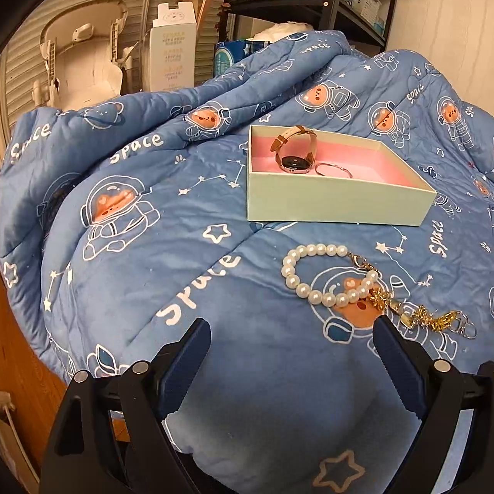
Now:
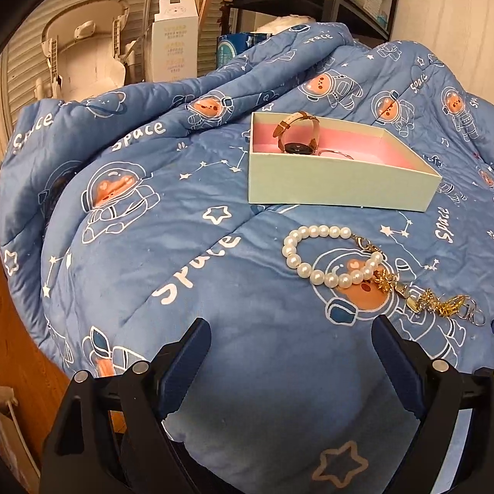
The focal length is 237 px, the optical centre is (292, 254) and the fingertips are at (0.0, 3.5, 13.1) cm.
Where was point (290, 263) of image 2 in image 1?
[289, 284]
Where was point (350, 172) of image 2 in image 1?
[347, 189]
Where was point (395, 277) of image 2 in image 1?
[389, 294]
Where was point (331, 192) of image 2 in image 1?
[328, 209]
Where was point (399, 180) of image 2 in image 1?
[394, 196]
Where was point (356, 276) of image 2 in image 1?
[352, 295]
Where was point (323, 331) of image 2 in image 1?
[321, 349]
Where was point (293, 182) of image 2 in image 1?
[291, 199]
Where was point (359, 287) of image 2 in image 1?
[355, 306]
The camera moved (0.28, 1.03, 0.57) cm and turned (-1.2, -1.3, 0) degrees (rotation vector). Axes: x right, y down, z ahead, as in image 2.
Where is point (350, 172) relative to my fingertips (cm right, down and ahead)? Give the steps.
Same point in image 1: (347, 189)
Lens distortion: too large to triangulate
Estimated depth ≈ 19.1 cm
Right of the camera ≈ 5.0 cm
Down from the camera ≈ -7.1 cm
From the fingertips = (right, down, depth) − fingertips = (5.0, -7.1, 19.1) − (0.0, 3.5, 13.1) = (5.0, -10.6, 6.0) cm
Would the fingertips close on that exact spot? no
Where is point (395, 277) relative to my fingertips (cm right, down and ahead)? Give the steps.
Same point in image 1: (389, 294)
Lens distortion: too large to triangulate
Estimated depth ≈ 16.4 cm
Right of the camera ≈ 7.7 cm
Down from the camera ≈ 1.7 cm
From the fingertips = (right, down, depth) − fingertips = (7.7, 1.7, 16.4) − (0.0, 3.5, 13.1) = (7.7, -1.8, 3.3) cm
Would the fingertips close on that exact spot? no
